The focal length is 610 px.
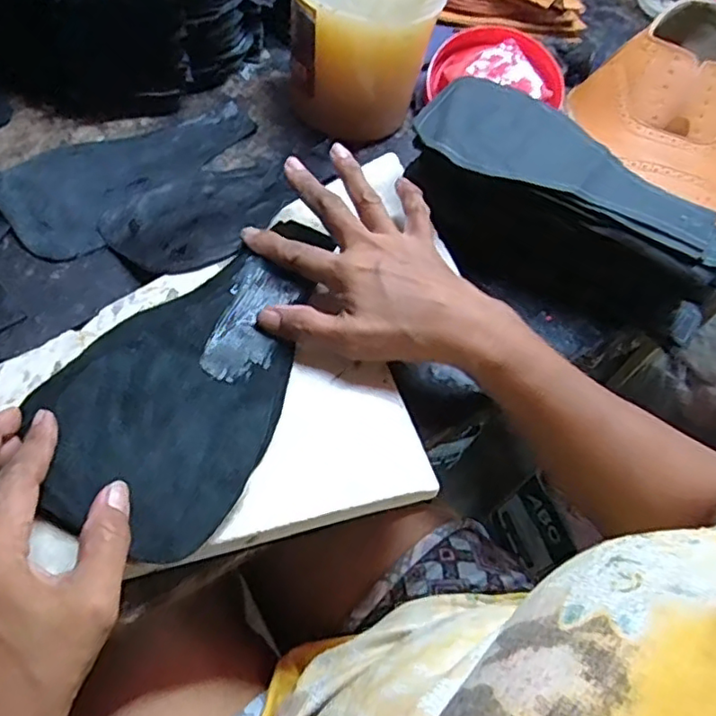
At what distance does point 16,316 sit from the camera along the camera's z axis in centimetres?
37.5

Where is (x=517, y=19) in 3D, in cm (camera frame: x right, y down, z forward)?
(17.2, -36.7, 65.6)

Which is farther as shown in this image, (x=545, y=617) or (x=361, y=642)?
(x=361, y=642)

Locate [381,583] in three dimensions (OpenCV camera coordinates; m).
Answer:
(0.015, 0.142, 0.383)

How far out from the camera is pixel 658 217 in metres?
0.411

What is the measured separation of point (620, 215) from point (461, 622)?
283 millimetres

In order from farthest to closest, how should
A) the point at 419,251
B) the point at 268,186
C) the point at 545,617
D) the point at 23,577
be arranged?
the point at 268,186, the point at 419,251, the point at 23,577, the point at 545,617

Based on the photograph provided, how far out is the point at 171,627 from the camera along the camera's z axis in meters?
0.359

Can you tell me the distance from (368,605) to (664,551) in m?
0.216

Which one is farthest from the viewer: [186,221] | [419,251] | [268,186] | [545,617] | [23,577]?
[268,186]

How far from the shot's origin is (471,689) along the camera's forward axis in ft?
0.644

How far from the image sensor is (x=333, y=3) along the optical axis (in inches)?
17.06

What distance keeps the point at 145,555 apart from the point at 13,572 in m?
0.060

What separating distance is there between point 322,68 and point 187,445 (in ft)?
1.096

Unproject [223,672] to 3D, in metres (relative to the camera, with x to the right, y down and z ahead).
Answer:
(-0.081, 0.188, 0.364)

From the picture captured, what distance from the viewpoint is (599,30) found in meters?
0.741

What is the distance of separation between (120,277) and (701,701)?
380 mm

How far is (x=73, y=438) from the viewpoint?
0.999 ft

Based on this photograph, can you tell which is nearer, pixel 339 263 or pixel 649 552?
pixel 649 552

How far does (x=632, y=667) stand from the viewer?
172 mm

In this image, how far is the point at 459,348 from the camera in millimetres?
344

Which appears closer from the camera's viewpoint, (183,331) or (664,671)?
(664,671)

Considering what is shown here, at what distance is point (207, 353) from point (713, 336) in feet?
3.322
